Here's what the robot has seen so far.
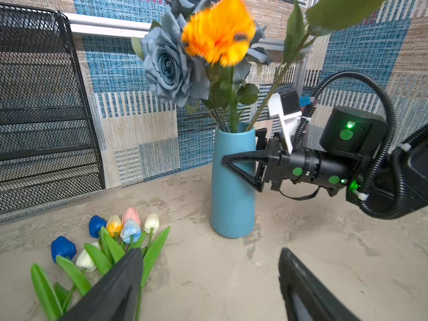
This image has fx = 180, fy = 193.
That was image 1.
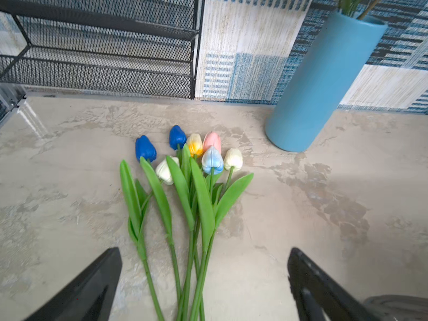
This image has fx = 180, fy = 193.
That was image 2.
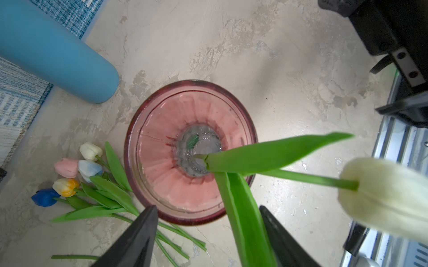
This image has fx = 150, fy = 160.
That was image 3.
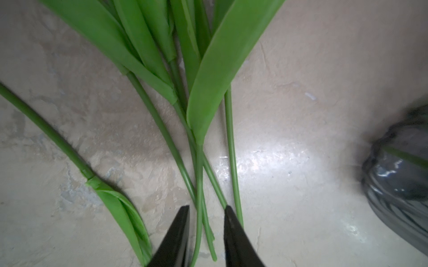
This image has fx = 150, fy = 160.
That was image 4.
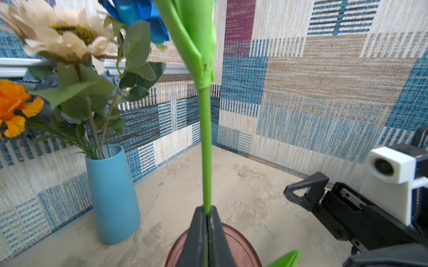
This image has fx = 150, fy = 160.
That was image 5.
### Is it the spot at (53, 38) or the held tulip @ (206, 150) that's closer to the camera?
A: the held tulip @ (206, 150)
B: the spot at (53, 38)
A: the held tulip @ (206, 150)

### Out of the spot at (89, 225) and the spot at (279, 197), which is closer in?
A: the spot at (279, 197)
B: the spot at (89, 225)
B: the spot at (89, 225)

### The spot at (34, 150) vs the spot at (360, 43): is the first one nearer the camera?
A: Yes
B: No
A: Yes

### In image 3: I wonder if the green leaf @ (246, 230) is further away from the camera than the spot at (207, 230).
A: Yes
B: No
B: No

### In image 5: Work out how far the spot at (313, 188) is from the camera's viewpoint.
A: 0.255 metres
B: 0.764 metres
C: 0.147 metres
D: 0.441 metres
A: 0.255 metres

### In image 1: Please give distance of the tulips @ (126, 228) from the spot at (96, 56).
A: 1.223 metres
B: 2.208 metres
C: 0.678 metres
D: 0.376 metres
D: 0.376 metres

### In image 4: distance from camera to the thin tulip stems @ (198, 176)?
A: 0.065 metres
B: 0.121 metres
B: 0.121 metres

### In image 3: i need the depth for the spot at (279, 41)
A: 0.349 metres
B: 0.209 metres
A: 0.349 metres

